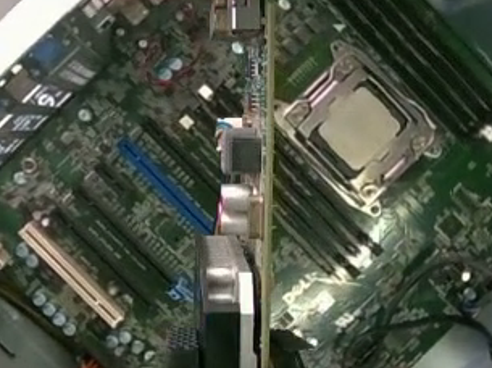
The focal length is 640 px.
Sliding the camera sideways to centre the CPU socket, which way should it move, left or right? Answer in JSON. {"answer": "right"}
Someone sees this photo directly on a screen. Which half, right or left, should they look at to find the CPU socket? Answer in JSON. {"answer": "right"}
